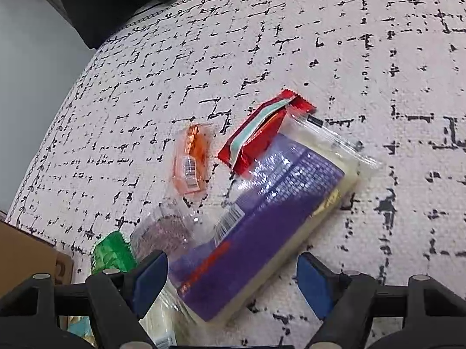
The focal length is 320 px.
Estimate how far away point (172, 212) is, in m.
0.210
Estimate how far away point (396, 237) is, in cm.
14.0
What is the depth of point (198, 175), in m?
0.228
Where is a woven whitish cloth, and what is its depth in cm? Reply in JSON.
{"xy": [417, 77], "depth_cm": 17.3}
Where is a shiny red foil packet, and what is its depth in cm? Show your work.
Pixel: (257, 137)
Endpoints: (226, 164), (300, 96)
Size in pixels = sqrt((300 - 226)**2 + (164 - 96)**2) = 100 px
Physical size ~ 7.0 cm
Depth = focal length * physical size / size in pixels = 320 * 7.0 / 100 = 22.4 cm
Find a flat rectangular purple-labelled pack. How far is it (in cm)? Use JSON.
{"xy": [266, 206], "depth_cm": 15.4}
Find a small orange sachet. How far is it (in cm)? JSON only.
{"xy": [190, 163], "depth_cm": 23.0}
